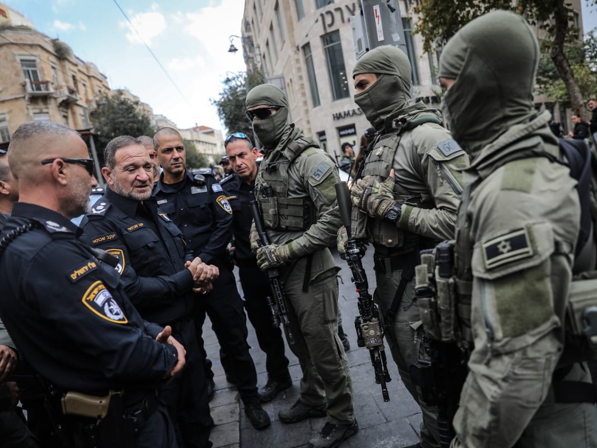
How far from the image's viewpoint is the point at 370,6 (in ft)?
14.6

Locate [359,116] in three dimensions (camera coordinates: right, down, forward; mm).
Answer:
(3295, -5825, 22423)

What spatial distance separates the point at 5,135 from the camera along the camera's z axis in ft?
100

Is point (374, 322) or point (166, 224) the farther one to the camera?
point (166, 224)

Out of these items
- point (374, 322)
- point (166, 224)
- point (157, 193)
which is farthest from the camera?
point (157, 193)

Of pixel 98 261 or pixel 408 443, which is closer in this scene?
pixel 98 261

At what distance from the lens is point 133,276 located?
246 centimetres

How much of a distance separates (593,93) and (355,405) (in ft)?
88.0

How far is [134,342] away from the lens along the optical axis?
1.74 meters

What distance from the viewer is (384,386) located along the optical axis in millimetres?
2440

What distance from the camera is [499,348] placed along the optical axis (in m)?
1.10

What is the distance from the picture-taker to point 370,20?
14.7 ft

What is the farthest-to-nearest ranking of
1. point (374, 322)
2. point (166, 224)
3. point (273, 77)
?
point (273, 77), point (166, 224), point (374, 322)

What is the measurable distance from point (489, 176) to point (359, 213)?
1.28 metres

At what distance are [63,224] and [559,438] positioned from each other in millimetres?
2008

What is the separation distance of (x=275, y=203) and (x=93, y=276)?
1.58 metres

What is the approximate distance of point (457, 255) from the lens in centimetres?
139

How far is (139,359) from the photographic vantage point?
1.75 m

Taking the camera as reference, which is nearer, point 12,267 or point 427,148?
point 12,267

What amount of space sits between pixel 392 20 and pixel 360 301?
337 cm

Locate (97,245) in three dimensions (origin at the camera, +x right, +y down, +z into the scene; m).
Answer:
(-1.20, 0.13, 2.48)

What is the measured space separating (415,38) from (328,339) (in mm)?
22425

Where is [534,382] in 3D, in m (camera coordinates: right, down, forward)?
(0.62, 0.41, 1.08)
